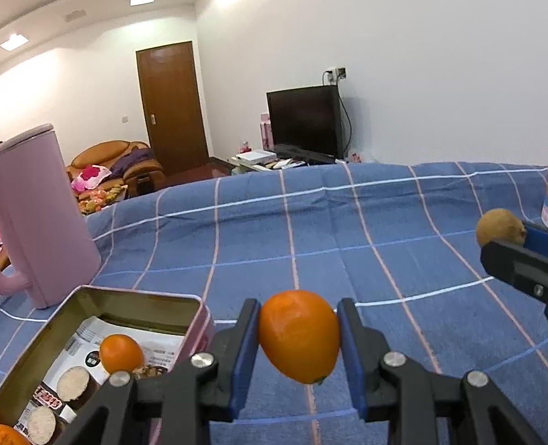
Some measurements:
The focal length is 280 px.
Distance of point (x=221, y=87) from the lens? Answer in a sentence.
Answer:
The distance from the camera to point (x=221, y=87) comes out to 10.7 feet.
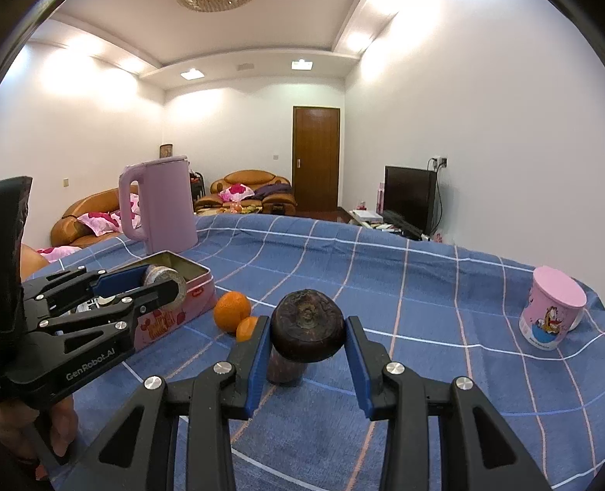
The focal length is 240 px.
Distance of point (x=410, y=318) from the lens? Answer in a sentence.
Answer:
The distance from the camera to point (x=410, y=318) comes out to 0.9 feet.
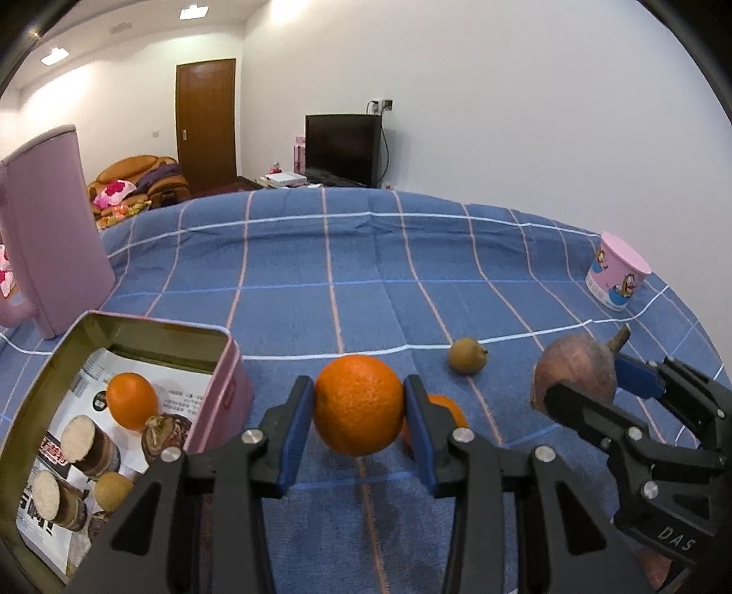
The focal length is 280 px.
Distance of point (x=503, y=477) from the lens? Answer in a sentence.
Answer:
The distance from the camera to point (x=503, y=477) comes out to 0.2 feet.
